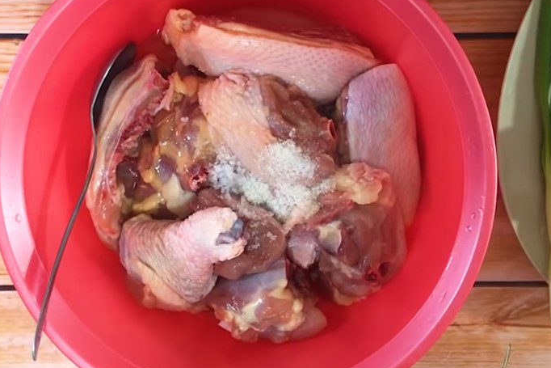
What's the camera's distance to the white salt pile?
56.5 cm
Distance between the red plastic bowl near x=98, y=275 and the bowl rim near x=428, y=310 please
19.4 cm
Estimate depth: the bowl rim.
52.7 cm
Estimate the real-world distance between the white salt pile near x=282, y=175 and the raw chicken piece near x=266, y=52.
7.2 cm
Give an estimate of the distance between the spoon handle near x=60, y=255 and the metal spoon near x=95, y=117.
8.9 cm
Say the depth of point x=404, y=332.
52.9 cm
